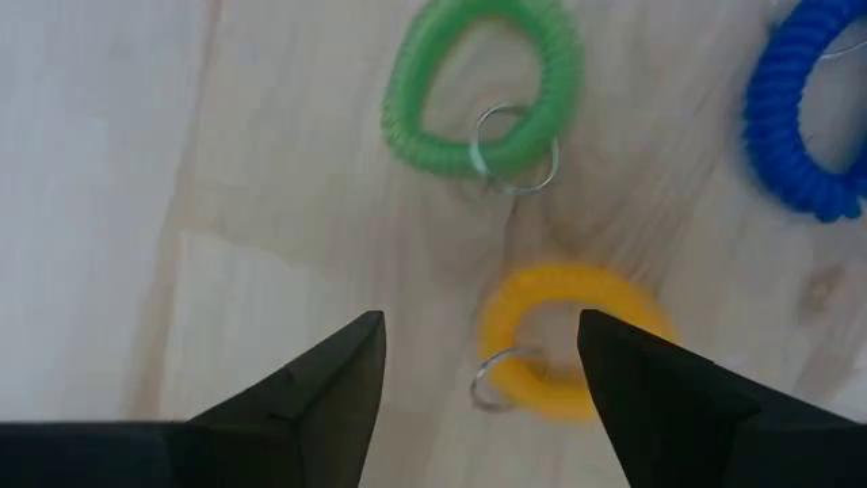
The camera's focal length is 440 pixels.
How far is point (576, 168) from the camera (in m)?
0.121
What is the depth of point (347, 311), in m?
0.138
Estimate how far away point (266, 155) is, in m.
0.128
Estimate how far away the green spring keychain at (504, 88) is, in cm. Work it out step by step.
Physical span: about 5.1 cm
Opposite edges: (388, 88), (577, 88)
Apparent span = 577 - 388 = 189 px
Depth = focal length * physical span / apparent span = 440 * 5.1 / 189 = 11.9 cm
